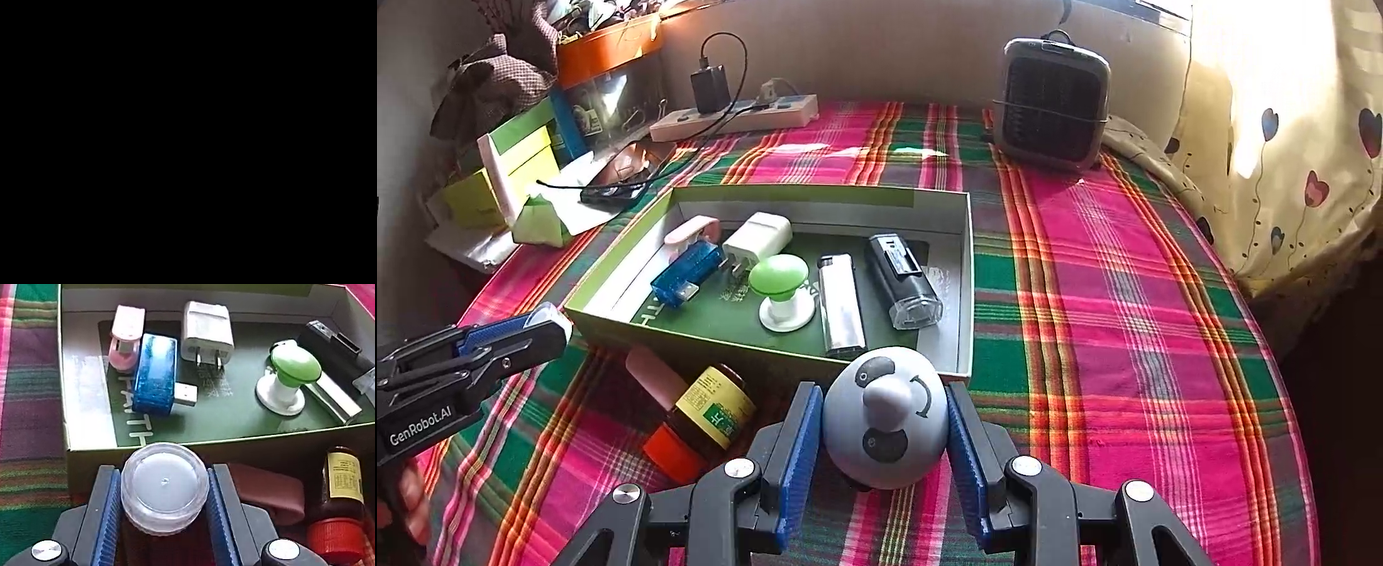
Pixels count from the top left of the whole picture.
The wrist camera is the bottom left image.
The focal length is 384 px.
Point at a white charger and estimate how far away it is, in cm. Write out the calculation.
Location: (207, 331)
Endpoints: (181, 332), (233, 339)
Span in the image = sqrt((233 - 181)^2 + (339 - 332)^2) = 52 px
True span: about 3.4 cm
Depth = focal length * true span / span in the image = 384 * 3.4 / 52 = 25.1 cm
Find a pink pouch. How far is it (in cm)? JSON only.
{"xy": [270, 496], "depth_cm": 16.4}
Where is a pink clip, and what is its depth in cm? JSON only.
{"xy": [126, 338], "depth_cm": 21.9}
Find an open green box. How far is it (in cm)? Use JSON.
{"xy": [223, 446], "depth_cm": 16.5}
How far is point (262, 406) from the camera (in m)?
0.23
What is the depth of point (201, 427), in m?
0.21
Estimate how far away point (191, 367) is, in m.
0.25
